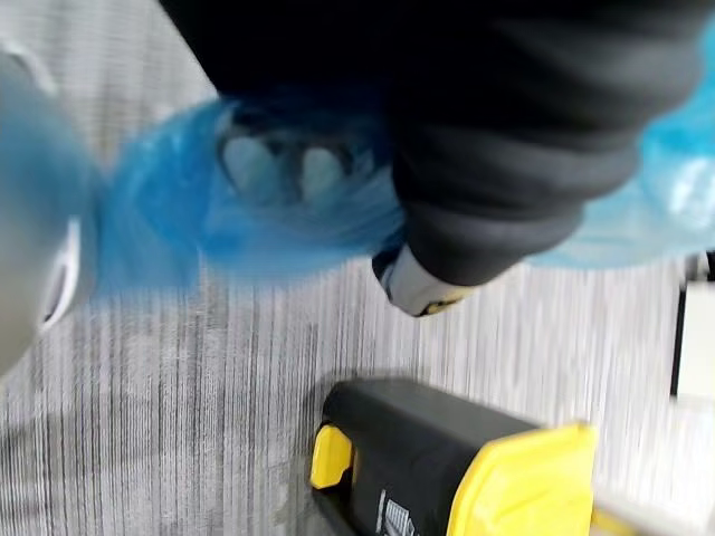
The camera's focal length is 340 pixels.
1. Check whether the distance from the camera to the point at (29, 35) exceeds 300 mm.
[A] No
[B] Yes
B
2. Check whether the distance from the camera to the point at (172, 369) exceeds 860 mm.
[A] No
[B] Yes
A
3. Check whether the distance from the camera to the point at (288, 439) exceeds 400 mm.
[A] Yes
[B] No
A
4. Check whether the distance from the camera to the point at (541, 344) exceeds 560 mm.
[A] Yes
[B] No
A
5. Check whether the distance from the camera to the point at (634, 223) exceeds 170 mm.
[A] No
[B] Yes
A
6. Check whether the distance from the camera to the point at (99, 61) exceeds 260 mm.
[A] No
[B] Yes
B
